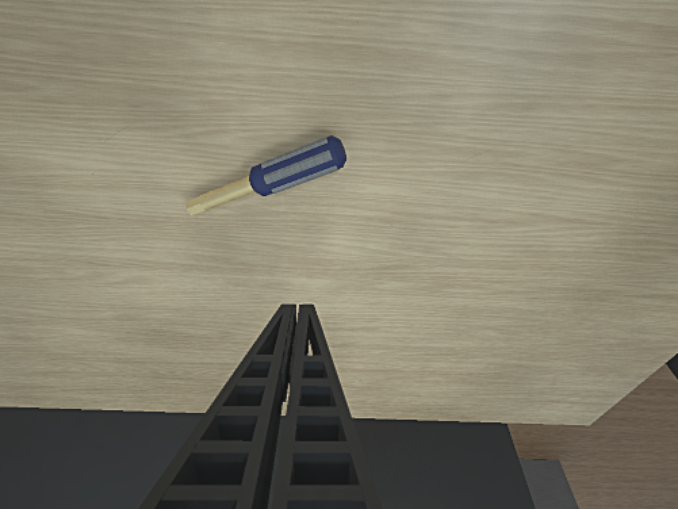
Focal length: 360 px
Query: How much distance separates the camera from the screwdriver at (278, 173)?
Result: 18.4 centimetres
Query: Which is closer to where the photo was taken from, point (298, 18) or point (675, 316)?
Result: point (298, 18)
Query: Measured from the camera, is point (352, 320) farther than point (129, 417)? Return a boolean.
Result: false
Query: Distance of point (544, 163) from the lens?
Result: 19.8 centimetres
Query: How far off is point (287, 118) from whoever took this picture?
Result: 18.2 centimetres
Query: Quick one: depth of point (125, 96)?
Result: 17.6 centimetres
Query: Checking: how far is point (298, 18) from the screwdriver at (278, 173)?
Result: 6.8 centimetres
